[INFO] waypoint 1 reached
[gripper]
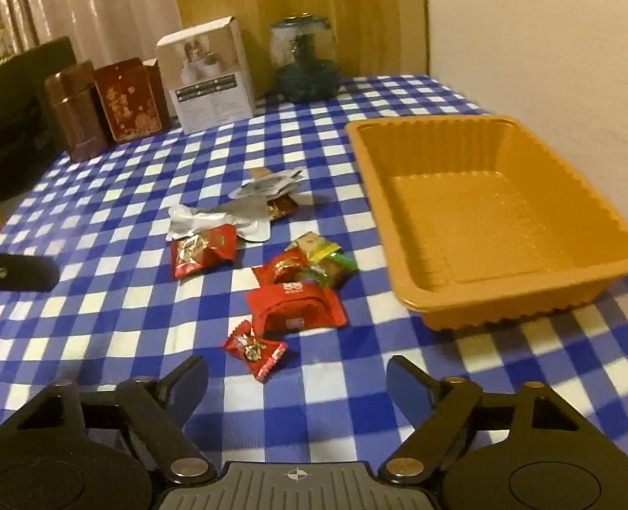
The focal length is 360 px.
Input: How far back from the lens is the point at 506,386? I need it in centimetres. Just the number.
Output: 21.2
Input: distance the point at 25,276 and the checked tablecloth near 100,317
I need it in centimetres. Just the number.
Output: 18.3
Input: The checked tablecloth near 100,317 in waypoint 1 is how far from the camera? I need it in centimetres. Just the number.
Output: 30.7
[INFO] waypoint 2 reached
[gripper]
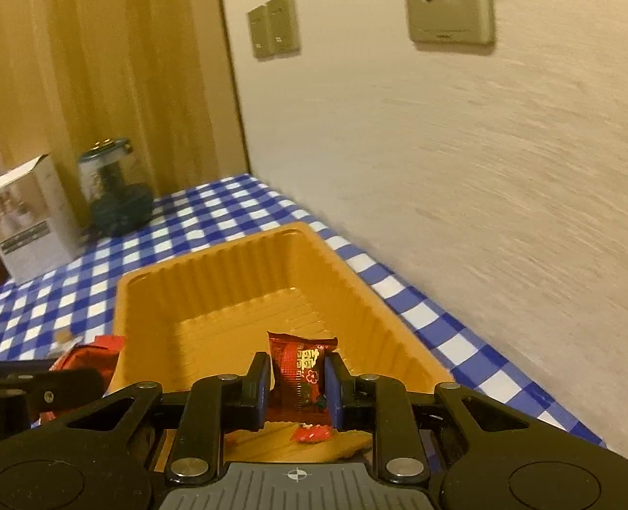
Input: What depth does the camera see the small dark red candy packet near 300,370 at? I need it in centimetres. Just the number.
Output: 13.8
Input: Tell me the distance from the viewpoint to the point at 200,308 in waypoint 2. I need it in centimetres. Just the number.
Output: 39.0
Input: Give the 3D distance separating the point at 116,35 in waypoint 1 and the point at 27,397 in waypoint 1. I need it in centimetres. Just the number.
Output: 160.4
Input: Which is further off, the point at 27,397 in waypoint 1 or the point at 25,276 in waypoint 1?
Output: point at 27,397 in waypoint 1
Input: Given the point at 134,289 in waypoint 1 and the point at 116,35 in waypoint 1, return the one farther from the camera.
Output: point at 116,35 in waypoint 1
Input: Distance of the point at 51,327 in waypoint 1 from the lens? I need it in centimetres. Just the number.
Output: 30.0
